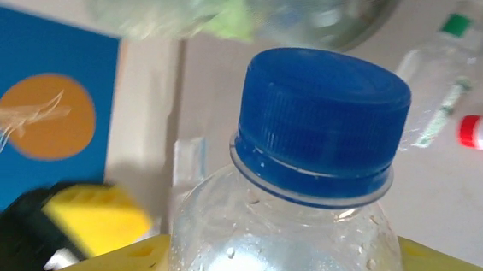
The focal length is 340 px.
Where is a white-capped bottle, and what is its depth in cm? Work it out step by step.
Location: (438, 69)
Edge pixels: (420, 47), (473, 85)
Size in pixels = sqrt((473 - 420)**2 + (85 - 47)**2) = 65 px
Physical size ~ 6.1 cm
Distance from the camera = focal length * physical size / size in pixels = 340 * 6.1 / 65 = 31.9 cm
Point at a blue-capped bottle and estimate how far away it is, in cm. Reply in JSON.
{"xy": [321, 244], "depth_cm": 7.5}
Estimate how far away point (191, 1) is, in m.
0.27
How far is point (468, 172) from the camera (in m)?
0.32
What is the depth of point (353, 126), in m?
0.06
